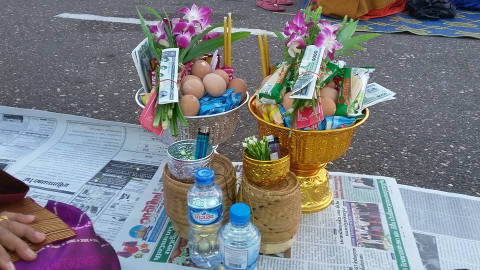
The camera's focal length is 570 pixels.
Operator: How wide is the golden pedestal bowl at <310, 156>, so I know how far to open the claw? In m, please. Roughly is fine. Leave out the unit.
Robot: 0.3
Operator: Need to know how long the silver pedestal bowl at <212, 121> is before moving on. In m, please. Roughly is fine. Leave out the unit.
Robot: 0.2
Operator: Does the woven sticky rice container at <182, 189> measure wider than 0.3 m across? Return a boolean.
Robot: false
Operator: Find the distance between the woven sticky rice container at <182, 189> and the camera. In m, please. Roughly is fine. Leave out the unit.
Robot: 1.1
